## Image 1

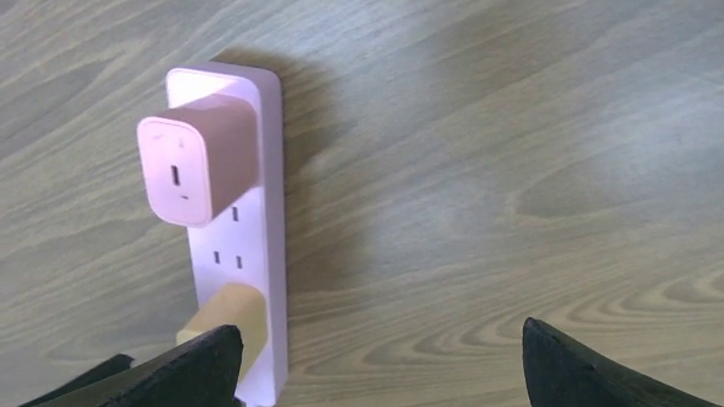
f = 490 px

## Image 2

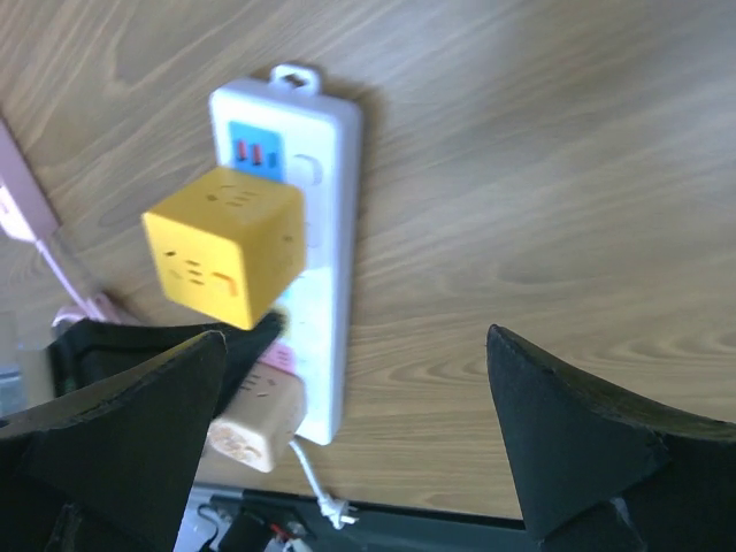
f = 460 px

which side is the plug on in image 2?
left

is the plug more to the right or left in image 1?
left

